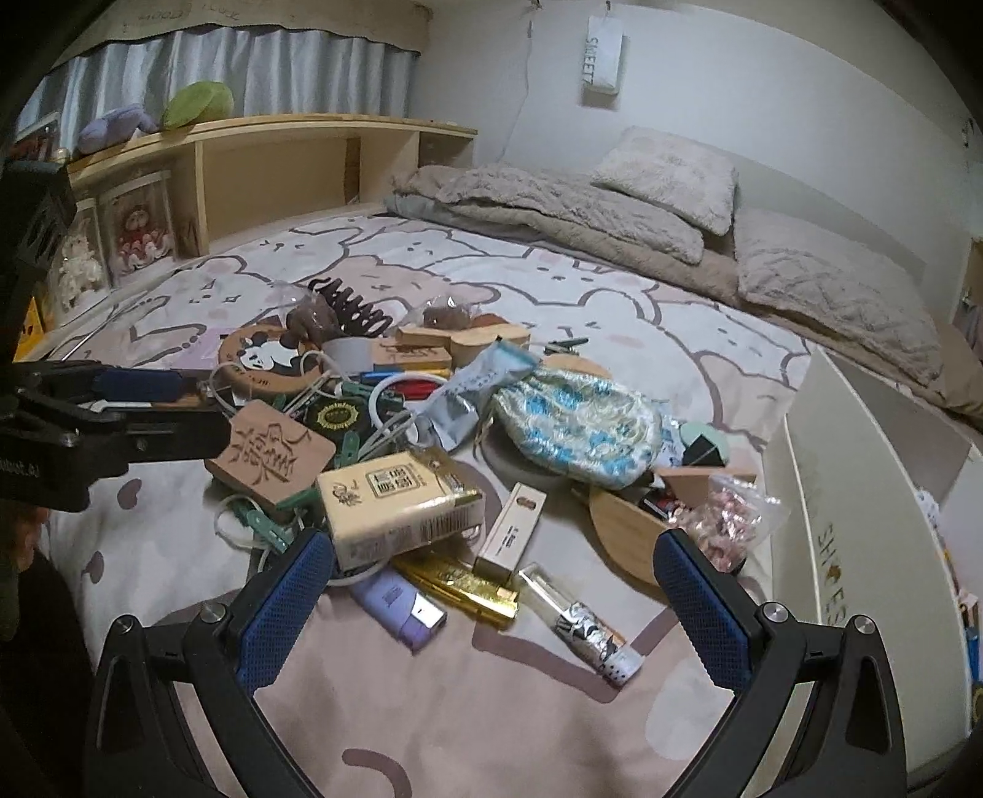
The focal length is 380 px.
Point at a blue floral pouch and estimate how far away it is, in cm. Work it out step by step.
Pixel: (578, 424)
Edge pixels: (492, 401), (660, 450)
Apparent size = √((660 - 492)² + (450 - 401)²) = 175 px
Physical size ≈ 11.1 cm
Distance = focal length × physical size / apparent size = 380 × 11.1 / 175 = 24.1 cm
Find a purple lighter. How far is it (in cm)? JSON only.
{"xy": [400, 605], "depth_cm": 15.6}
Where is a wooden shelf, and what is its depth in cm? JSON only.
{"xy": [258, 166], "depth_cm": 70.3}
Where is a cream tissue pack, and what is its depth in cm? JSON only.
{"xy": [400, 505], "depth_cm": 16.5}
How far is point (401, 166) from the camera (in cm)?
95.5
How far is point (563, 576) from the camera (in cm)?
18.9
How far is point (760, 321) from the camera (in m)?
0.596
